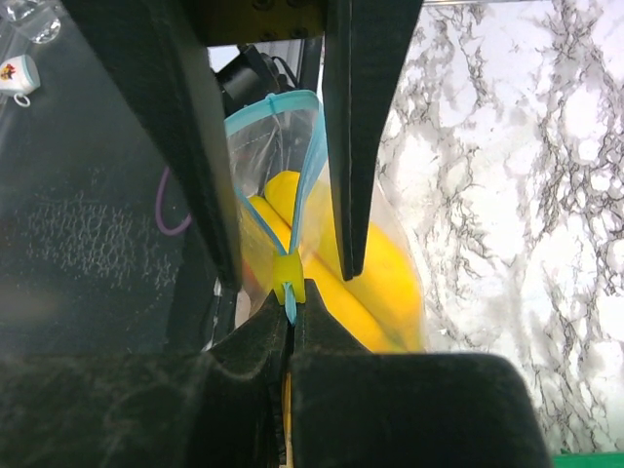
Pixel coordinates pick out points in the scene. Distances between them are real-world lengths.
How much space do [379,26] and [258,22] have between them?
1.88 inches

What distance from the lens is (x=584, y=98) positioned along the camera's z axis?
492 millimetres

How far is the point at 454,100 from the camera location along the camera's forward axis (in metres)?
0.520

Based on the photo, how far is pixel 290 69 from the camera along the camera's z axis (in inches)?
22.83

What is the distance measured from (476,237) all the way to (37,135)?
2.261ft

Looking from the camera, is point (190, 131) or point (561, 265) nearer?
point (190, 131)

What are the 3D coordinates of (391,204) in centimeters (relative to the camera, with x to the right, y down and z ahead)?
(9.7, -4.1, 48.6)

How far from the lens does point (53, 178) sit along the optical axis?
1.917ft

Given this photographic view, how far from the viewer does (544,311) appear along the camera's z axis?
0.419 metres

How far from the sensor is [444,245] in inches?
18.10

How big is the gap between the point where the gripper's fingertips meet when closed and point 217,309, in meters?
0.355

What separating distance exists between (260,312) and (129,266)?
1.555ft

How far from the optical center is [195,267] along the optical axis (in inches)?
19.63

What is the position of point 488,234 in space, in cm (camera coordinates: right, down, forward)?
(20.8, -0.3, 45.6)

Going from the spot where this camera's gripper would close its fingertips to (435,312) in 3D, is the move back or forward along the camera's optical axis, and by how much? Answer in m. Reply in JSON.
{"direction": "forward", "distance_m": 0.288}

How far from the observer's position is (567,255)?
1.424 feet

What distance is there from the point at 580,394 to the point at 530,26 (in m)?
0.487

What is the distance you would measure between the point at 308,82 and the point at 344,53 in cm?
52.9

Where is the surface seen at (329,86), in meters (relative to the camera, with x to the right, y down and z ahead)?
(0.004, -0.038, 0.097)

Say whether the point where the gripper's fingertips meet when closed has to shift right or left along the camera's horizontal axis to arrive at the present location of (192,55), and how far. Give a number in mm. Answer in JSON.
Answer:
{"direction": "left", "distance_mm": 22}

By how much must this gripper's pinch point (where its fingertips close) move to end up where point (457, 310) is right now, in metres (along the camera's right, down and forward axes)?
(0.168, 0.065, 0.285)

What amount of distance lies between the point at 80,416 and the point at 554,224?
515 millimetres

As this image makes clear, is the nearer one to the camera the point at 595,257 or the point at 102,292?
the point at 595,257

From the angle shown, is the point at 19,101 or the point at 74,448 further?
the point at 19,101

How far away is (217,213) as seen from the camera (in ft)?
0.311

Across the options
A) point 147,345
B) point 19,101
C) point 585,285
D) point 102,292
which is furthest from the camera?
point 19,101

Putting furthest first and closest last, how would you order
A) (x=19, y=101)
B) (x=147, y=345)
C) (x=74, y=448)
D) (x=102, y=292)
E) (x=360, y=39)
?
(x=19, y=101), (x=102, y=292), (x=147, y=345), (x=360, y=39), (x=74, y=448)
